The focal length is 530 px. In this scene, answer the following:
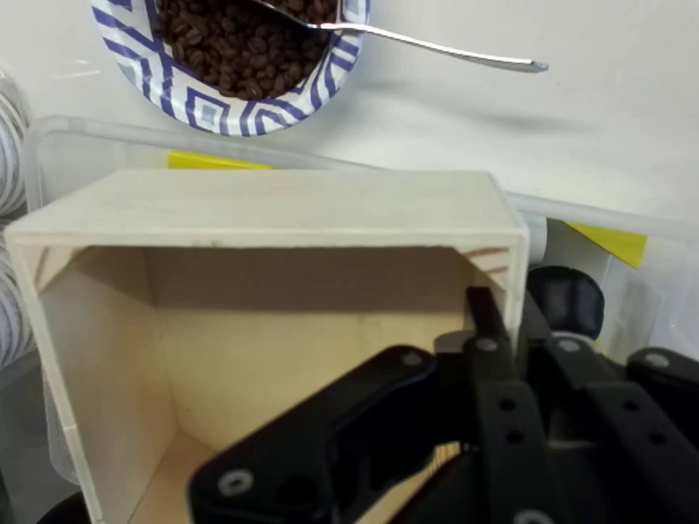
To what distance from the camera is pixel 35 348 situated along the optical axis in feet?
1.198

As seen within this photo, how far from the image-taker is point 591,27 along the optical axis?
11.27 inches

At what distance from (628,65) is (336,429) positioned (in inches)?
11.28

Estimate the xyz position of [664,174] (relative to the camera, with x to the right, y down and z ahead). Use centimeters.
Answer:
(18.8, -5.3, 30.4)

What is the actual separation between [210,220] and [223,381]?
0.342 ft

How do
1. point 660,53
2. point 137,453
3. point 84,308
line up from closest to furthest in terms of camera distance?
point 84,308 → point 137,453 → point 660,53

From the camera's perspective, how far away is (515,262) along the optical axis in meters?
0.132

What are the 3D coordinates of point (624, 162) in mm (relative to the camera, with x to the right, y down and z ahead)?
(164, -59, 306)

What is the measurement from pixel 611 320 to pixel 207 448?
256mm

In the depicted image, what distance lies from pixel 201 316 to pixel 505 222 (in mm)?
130

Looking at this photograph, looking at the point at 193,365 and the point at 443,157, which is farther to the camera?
the point at 443,157

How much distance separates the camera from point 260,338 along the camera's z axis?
21.7 centimetres

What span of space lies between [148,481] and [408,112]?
0.233 metres

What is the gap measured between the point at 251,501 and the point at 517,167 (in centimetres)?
27.9

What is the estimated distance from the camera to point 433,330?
0.207 m

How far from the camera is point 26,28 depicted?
0.344 metres

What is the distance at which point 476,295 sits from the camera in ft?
0.513

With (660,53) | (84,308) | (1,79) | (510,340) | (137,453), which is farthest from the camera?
(1,79)

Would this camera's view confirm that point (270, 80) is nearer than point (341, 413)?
No

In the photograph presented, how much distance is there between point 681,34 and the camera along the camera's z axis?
0.915ft

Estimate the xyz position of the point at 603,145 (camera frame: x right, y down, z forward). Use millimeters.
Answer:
(150, -69, 305)

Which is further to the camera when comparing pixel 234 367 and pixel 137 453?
pixel 234 367

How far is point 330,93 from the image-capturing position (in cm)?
29.0
